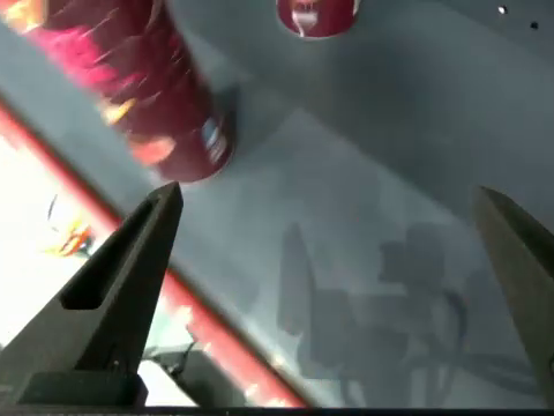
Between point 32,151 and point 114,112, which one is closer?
point 114,112

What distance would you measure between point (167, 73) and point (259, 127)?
108 mm

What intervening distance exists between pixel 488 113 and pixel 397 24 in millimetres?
107

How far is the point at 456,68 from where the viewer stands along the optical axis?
0.927 ft

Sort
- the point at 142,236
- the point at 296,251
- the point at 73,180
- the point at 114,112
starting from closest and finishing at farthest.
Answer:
the point at 142,236 < the point at 114,112 < the point at 296,251 < the point at 73,180

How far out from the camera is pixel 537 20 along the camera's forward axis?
0.895 feet

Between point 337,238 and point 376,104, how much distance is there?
109 millimetres

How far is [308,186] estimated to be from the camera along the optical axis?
0.852 ft

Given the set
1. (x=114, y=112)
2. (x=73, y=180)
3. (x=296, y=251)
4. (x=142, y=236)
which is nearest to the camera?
(x=142, y=236)

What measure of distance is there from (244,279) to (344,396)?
3.56 inches

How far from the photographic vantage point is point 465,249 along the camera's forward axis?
232mm

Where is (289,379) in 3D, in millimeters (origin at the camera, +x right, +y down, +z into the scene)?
(7, 99, 218)

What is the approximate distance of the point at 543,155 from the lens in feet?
0.817

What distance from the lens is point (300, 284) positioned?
0.235 metres

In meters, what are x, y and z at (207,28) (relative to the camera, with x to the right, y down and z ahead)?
(-0.059, -0.153, 0.325)

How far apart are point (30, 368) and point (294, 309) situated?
0.576 ft

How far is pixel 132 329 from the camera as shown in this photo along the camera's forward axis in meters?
0.088

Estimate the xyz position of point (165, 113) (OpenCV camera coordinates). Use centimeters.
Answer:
(-5.7, -4.8, 19.7)

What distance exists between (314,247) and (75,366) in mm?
186

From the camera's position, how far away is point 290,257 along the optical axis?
0.243 meters

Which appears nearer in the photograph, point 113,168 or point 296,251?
point 296,251

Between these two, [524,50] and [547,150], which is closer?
[547,150]

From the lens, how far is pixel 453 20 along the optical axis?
30.1 centimetres
